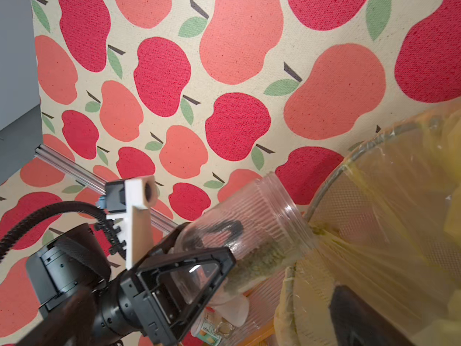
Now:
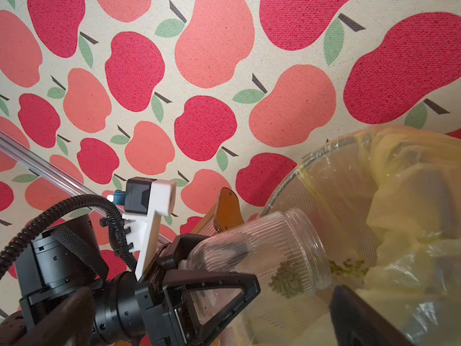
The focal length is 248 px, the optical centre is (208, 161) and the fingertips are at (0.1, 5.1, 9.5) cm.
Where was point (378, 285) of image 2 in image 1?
out of view
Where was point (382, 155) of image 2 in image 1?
out of view
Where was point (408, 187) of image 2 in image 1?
out of view
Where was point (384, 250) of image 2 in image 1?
out of view
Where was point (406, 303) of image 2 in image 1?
out of view
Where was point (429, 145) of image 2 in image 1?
out of view
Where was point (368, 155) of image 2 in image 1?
[439, 142]
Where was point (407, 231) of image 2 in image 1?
out of view
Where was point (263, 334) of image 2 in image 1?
out of view
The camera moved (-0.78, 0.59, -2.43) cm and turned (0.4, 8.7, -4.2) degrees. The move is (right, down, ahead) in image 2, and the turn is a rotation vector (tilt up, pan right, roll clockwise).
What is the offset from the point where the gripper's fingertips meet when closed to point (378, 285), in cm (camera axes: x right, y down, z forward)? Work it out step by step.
Match in image 1: out of view, so can't triangulate
Estimated depth ≈ 17.1 cm
Right of the camera ≈ 11.7 cm
Down from the camera ≈ 8.0 cm
Offset = (right, down, depth) - fingertips = (11.7, 8.0, 17.1) - (0.1, 5.1, 9.5) = (11.6, 2.9, 7.6) cm
Would closing now pinch that exact spot? no
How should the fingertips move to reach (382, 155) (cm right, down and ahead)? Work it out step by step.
Match in image 1: out of view, so can't triangulate
Estimated depth ≈ 21.6 cm
Right of the camera = (x - centre x) * depth / focal length = (382 - 208) * 21.6 / 248 = 15.2 cm
Down from the camera = (y - centre y) * depth / focal length = (155 - 161) * 21.6 / 248 = -0.5 cm
Offset = (right, down, depth) - fingertips = (15.2, -0.5, 21.6) - (0.1, 5.1, 9.5) = (15.1, -5.6, 12.1) cm
Would closing now pinch that exact spot? no
